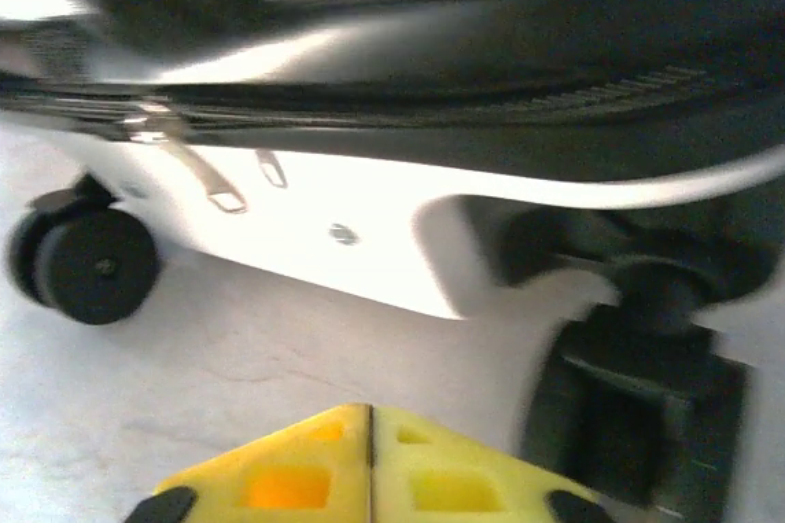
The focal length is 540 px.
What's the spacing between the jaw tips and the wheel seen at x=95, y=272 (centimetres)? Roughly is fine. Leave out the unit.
21
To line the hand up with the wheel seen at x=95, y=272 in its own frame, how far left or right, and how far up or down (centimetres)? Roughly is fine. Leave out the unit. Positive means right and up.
-13, -6
